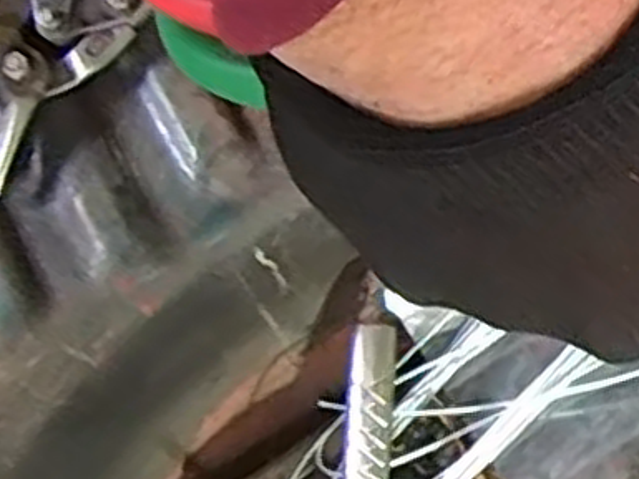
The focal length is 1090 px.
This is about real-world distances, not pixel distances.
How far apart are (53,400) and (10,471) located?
3.4 centimetres

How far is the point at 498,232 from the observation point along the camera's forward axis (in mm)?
183

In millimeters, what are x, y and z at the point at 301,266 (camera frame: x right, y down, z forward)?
(-8, 13, 527)

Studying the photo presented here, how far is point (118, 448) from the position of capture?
1.735 ft

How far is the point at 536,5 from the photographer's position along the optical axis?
165 mm

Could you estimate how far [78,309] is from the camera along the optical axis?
1.547 ft

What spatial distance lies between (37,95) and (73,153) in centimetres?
2.9

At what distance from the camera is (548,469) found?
20.59 inches

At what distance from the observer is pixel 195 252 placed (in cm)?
47.7

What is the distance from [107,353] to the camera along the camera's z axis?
0.476m

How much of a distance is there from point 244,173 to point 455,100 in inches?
12.07

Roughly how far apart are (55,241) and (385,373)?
0.534 ft

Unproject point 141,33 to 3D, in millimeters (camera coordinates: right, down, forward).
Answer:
(-79, -92, 495)

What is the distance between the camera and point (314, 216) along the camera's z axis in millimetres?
498

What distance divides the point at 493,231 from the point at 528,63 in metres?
0.030

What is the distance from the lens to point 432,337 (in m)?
0.537

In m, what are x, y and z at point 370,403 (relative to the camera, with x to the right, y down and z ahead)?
(0.025, 0.077, 0.514)

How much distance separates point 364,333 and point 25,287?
0.154 metres

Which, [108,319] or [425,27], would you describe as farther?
[108,319]

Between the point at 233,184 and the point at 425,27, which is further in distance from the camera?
the point at 233,184
